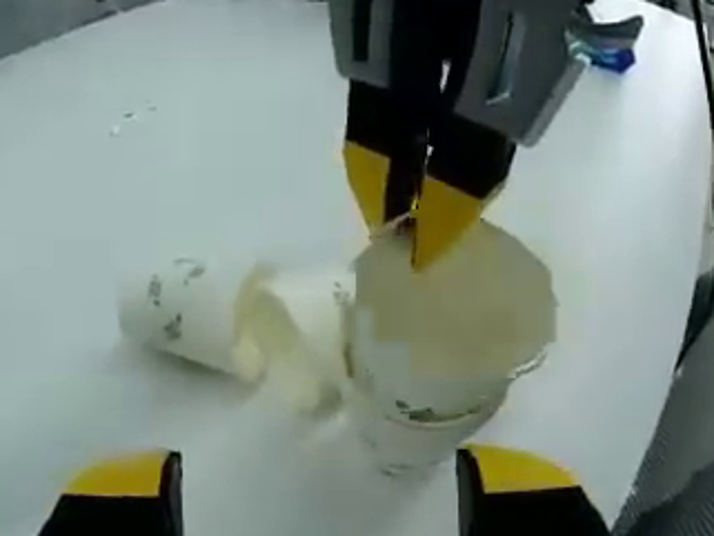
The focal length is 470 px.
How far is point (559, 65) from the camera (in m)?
0.108
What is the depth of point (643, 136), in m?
0.506
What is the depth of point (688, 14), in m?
2.169
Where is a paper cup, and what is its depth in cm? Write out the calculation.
Location: (181, 308)
Endpoints: (188, 359), (197, 259)
Size in pixels = √((197 − 188)² + (359 − 259)²) = 100 px
Physical size ≈ 5.8 cm
Depth = focal length × physical size / size in pixels = 470 × 5.8 / 100 = 27.3 cm
